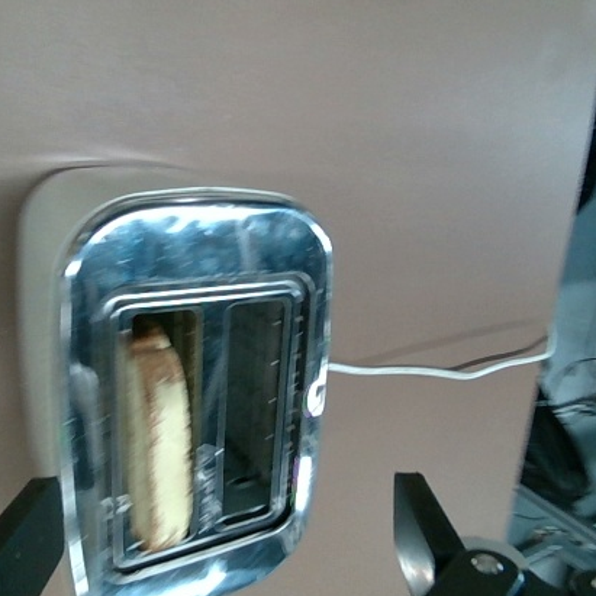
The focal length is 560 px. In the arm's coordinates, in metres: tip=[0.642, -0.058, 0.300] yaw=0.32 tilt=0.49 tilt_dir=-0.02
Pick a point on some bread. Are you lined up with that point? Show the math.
Bread: at (157, 438)
Spot straight below the gripper: (124, 345)
Gap right in the picture ≈ 0.009 m
Gap up in the picture ≈ -0.048 m
Picture right, in the arm's axes = (cos(yaw), sin(yaw)) = (cos(0.32), sin(0.32)) = (0.949, 0.315)
Picture up, in the arm's axes = (-sin(yaw), cos(yaw)) = (-0.315, 0.949)
Move = gap right · picture right + gap up · picture up = 0.009 · (0.949, 0.315) + (-0.048) · (-0.315, 0.949) = (0.024, -0.043) m
Target = tip + move = (0.642, -0.058) + (0.024, -0.043) = (0.666, -0.101) m
Distance to move = √(0.024² + (-0.043)²) = 0.049 m
Lined up (within 0.02 m)? 0.049 ≥ 0.02, so no
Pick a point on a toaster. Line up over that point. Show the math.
Toaster: at (190, 409)
Spot straight below the gripper: (124, 345)
Gap right in the picture ≈ 0.031 m
Gap up in the picture ≈ -0.043 m
Picture right, in the arm's axes = (cos(yaw), sin(yaw)) = (cos(0.32), sin(0.32)) = (0.949, 0.315)
Picture up, in the arm's axes = (-sin(yaw), cos(yaw)) = (-0.315, 0.949)
Move = gap right · picture right + gap up · picture up = 0.031 · (0.949, 0.315) + (-0.043) · (-0.315, 0.949) = (0.043, -0.031) m
Target = tip + move = (0.642, -0.058) + (0.043, -0.031) = (0.685, -0.089) m
Distance to move = √(0.043² + (-0.031)²) = 0.053 m
Lined up to begin with (within 0.02 m)? 0.053 ≥ 0.02, so no
